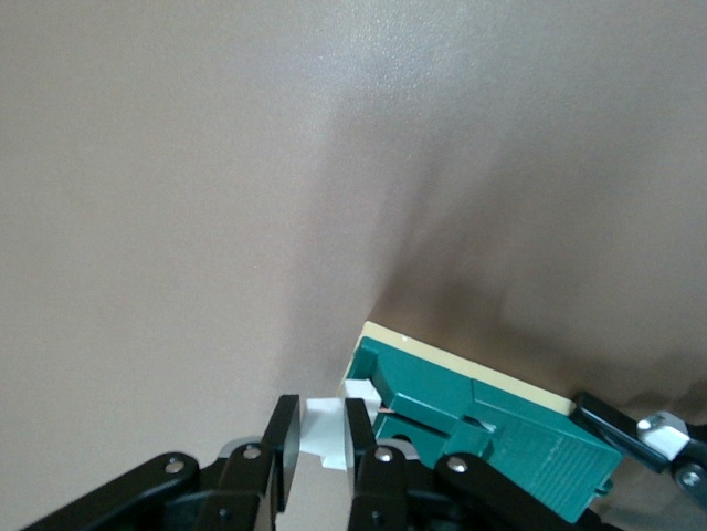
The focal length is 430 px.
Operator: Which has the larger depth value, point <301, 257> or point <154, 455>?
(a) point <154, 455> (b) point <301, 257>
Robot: (a) point <154, 455>
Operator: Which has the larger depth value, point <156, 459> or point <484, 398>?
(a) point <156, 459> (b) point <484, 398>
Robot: (b) point <484, 398>
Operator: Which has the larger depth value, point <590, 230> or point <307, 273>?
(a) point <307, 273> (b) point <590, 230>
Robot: (a) point <307, 273>
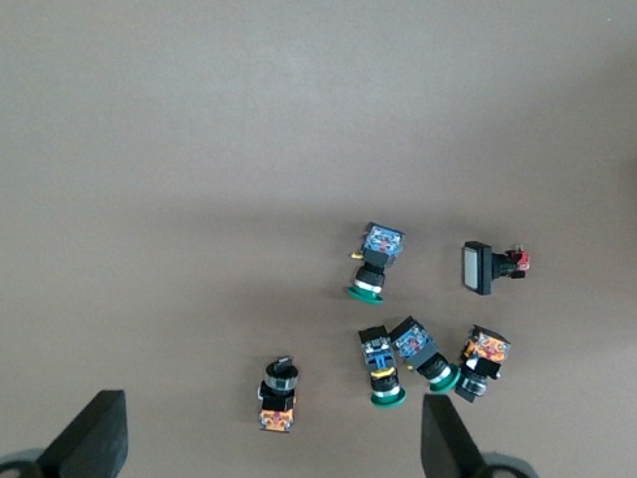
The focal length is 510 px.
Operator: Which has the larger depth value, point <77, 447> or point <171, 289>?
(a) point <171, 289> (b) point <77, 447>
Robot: (a) point <171, 289>
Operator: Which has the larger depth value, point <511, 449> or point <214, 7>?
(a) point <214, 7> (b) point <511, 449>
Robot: (b) point <511, 449>
